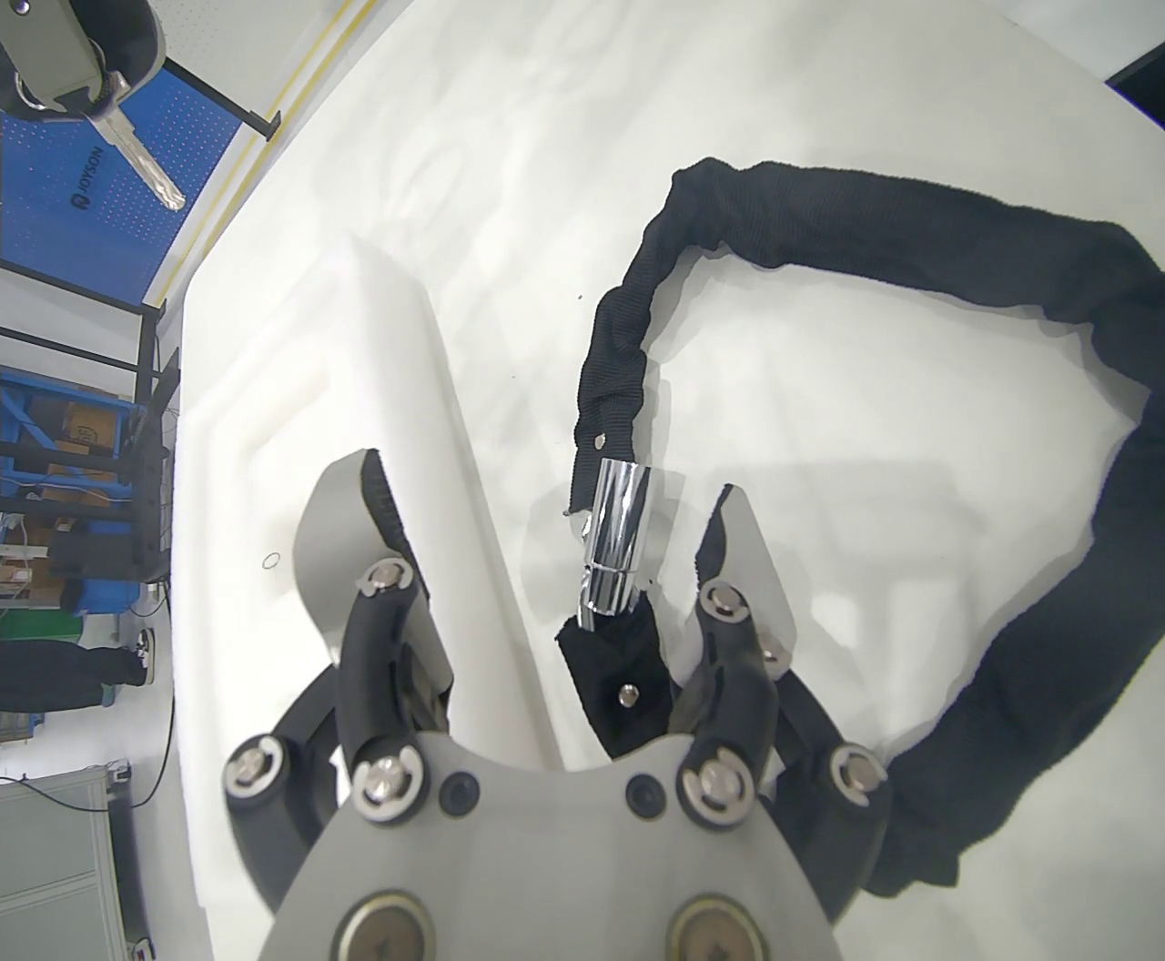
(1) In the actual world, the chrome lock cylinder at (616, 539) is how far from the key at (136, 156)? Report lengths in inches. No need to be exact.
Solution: approx 8 in
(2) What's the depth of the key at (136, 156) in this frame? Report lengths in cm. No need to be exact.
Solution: Roughly 13 cm from the viewpoint.
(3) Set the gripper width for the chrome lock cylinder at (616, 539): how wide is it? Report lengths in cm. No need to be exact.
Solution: Roughly 2 cm.
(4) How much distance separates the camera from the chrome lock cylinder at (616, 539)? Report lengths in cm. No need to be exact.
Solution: The camera is 14 cm from the chrome lock cylinder at (616, 539).
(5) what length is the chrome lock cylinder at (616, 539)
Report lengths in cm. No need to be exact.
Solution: It's 5 cm long.
